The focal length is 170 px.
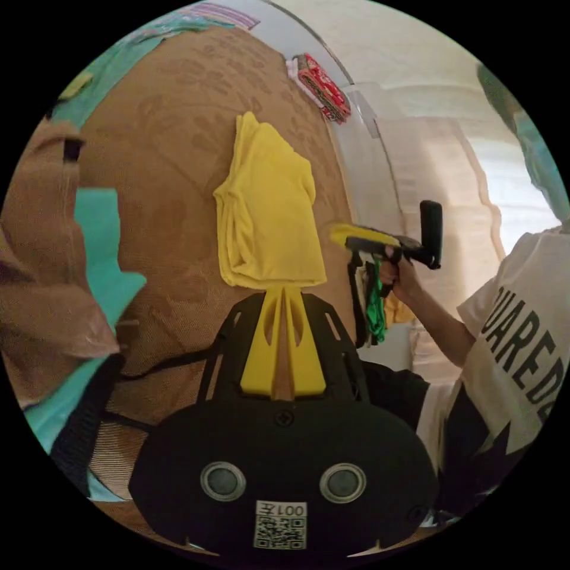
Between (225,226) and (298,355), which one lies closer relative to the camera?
(298,355)

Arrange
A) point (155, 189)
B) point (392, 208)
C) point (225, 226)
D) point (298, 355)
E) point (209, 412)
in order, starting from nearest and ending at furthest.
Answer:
point (209, 412) → point (298, 355) → point (155, 189) → point (225, 226) → point (392, 208)

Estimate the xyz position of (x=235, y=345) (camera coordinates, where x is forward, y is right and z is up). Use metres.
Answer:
(0.078, -0.026, -0.027)

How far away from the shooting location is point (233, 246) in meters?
0.194

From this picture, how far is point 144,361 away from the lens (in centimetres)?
11.4

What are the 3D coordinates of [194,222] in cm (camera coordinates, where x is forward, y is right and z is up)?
(16.7, -10.8, 7.9)

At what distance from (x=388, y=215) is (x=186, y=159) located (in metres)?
0.876

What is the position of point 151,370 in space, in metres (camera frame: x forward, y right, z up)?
(0.118, -0.131, -0.077)

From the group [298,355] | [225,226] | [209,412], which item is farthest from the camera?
[225,226]

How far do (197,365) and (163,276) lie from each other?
0.334 ft

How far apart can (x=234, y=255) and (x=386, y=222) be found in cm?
82.4

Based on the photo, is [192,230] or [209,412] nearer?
[209,412]

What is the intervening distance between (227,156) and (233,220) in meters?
0.125

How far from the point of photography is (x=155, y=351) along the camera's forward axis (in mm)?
125

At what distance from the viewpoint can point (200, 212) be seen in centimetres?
17.3

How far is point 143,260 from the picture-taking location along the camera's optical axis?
12.4cm

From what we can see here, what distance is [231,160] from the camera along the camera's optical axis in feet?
0.680

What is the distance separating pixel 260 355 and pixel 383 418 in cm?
5.9

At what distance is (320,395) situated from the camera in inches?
2.39

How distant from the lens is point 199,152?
0.534 ft

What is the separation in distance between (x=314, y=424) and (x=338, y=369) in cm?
2.9

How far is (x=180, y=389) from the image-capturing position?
5.47 inches

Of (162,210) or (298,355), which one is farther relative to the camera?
(162,210)
